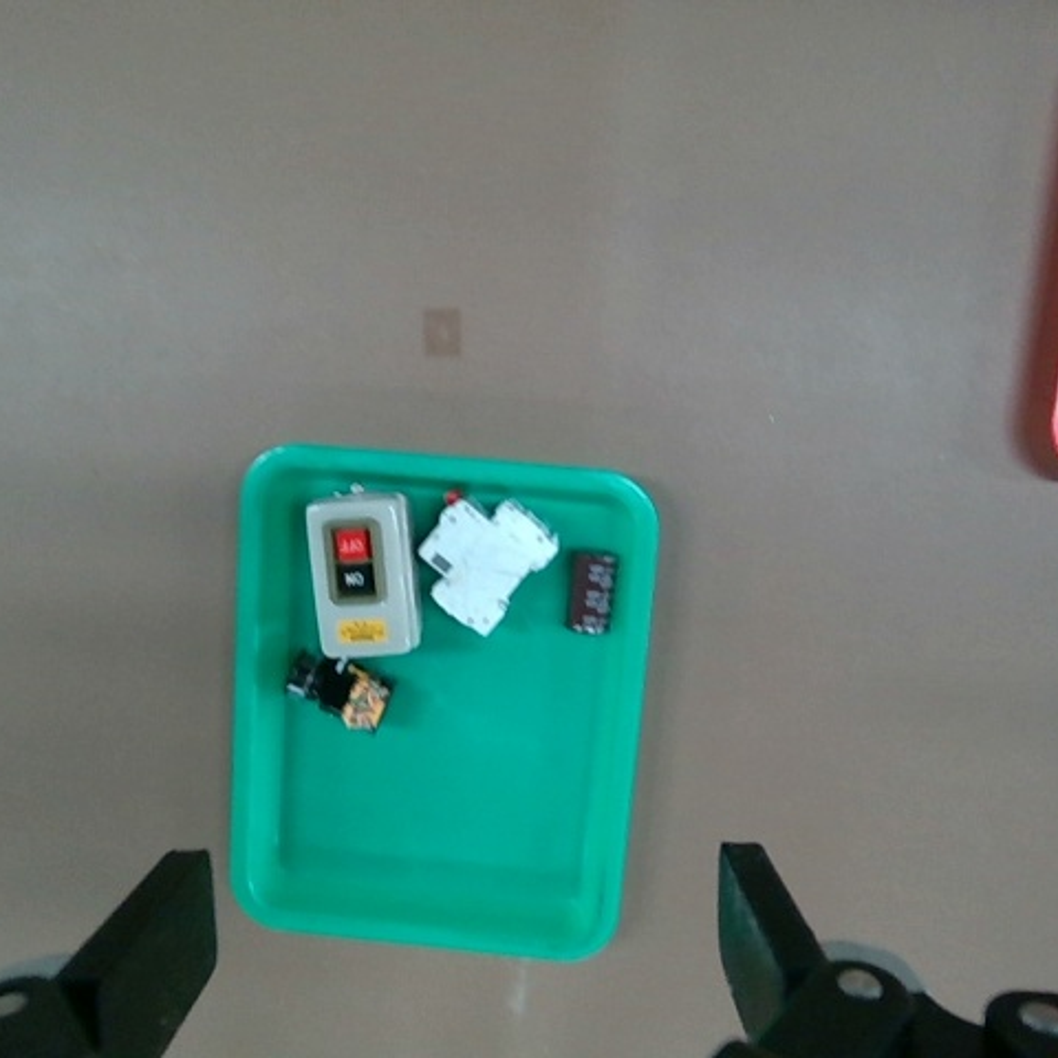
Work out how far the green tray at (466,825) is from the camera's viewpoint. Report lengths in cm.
59.2 centimeters.
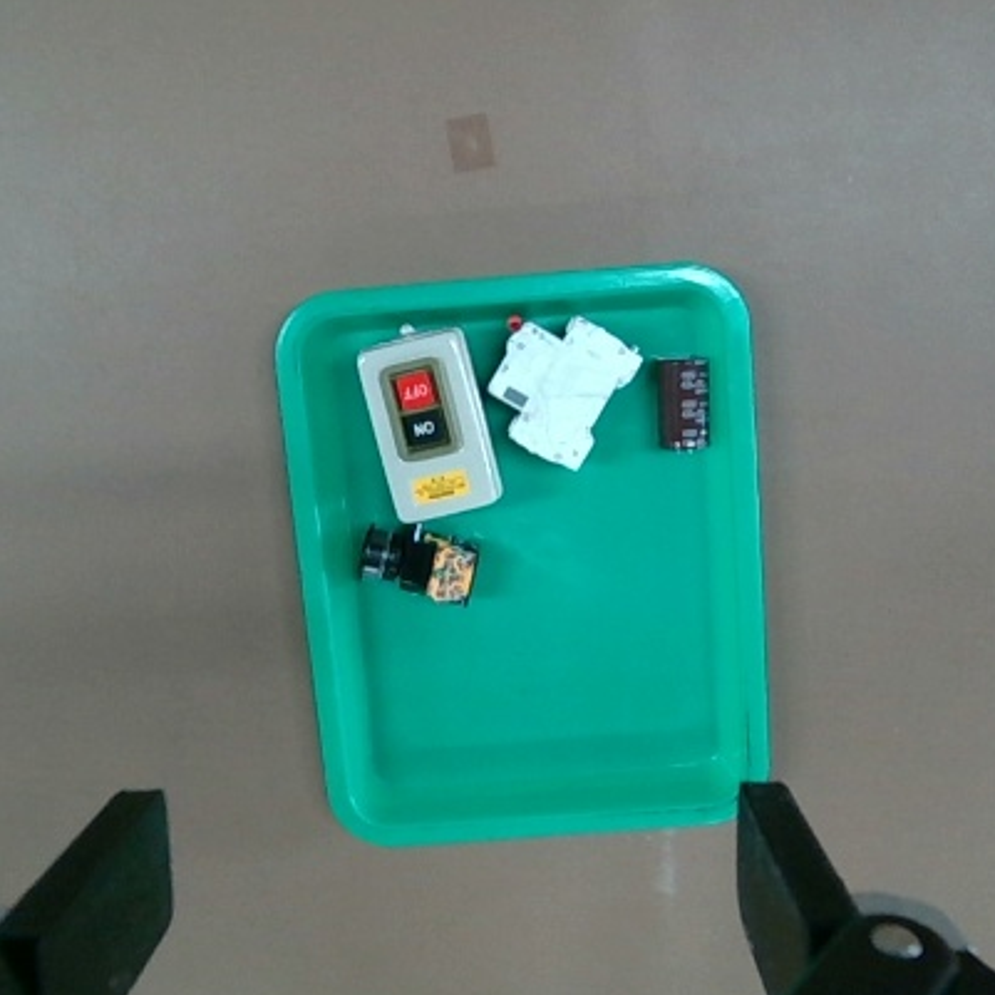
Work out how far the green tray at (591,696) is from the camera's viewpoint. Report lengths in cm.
59.0 centimeters.
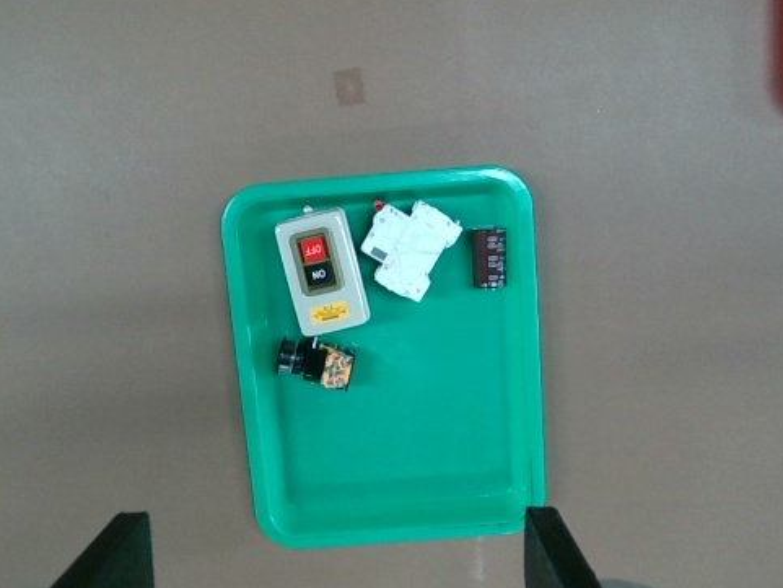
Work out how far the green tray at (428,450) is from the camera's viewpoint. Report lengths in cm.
59.0 centimeters.
